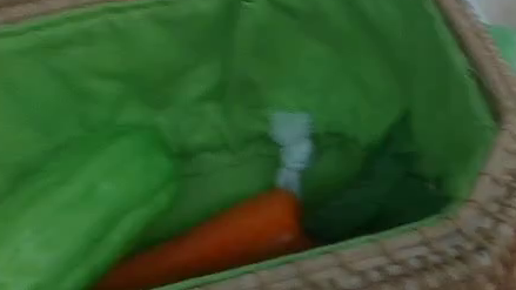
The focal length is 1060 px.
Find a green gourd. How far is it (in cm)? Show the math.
Location: (44, 244)
Edges: (8, 195), (91, 285)
Size in pixels = √((91 - 8)² + (285 - 195)²) = 122 px
Actual size ≈ 4.9 cm
Distance from the camera = focal length · actual size / size in pixels = 1060 · 4.9 / 122 = 42.6 cm
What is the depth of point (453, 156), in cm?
39.8
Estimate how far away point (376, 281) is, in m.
0.34
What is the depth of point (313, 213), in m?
0.45
